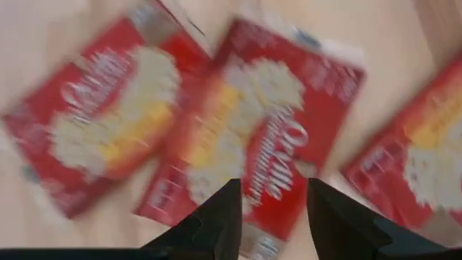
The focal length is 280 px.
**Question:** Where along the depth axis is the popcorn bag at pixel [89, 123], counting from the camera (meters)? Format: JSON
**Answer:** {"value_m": 0.211}

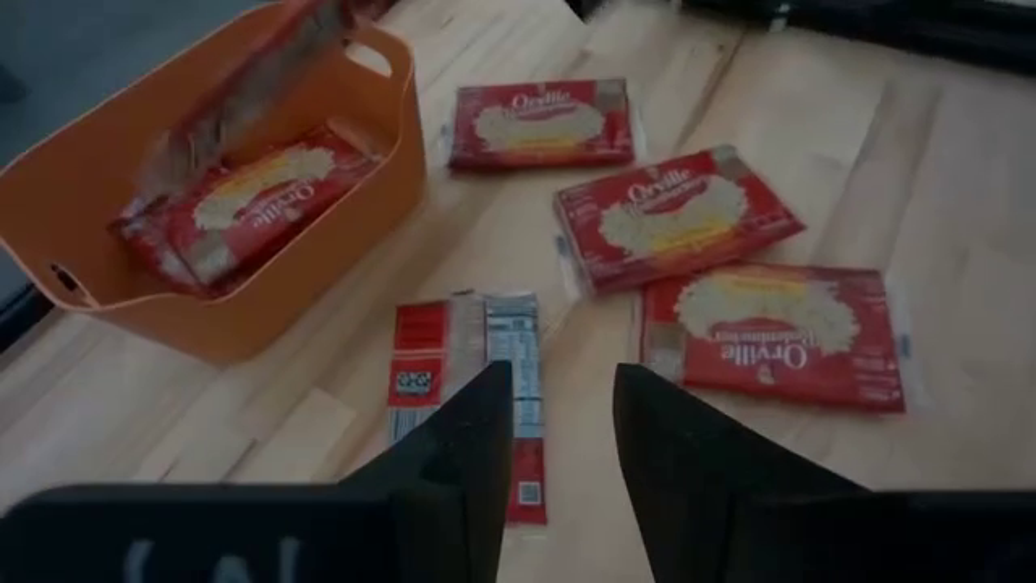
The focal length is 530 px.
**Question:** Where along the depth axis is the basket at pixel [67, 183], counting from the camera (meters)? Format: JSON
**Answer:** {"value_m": 0.369}

